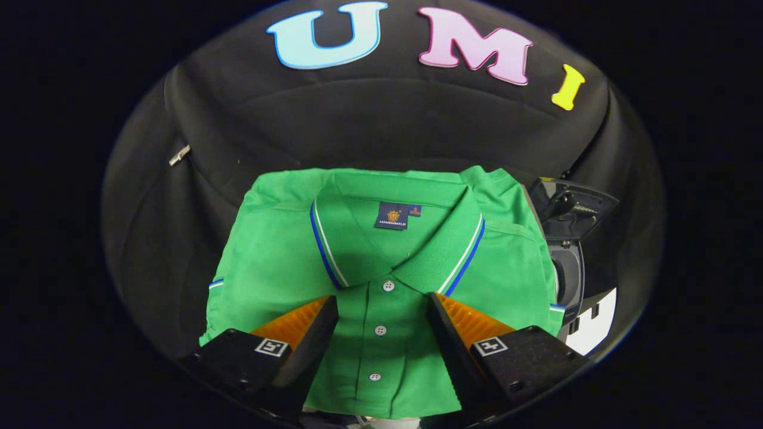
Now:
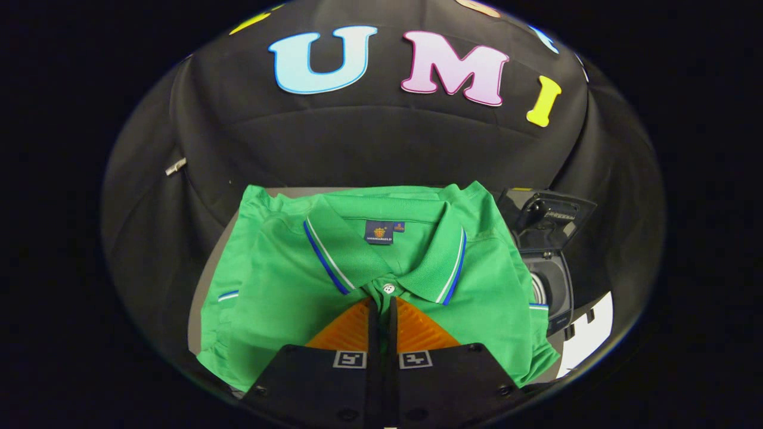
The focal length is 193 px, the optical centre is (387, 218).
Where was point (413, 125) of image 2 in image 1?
[434, 98]
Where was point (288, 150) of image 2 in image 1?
[298, 126]
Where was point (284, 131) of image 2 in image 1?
[292, 107]
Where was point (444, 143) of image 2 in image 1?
[466, 118]
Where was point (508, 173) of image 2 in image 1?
[531, 153]
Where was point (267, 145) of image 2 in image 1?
[275, 122]
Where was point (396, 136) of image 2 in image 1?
[415, 109]
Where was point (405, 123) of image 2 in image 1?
[425, 95]
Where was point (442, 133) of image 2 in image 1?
[464, 107]
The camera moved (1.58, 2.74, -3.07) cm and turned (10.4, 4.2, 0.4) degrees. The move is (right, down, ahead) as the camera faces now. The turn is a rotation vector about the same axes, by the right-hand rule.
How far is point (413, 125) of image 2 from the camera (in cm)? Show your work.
Match in image 1: (434, 98)
Lens distortion: too large to triangulate
Depth: about 57.8 cm
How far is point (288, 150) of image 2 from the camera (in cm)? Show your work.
Match in image 1: (298, 126)
Lens distortion: too large to triangulate
Depth: about 59.8 cm
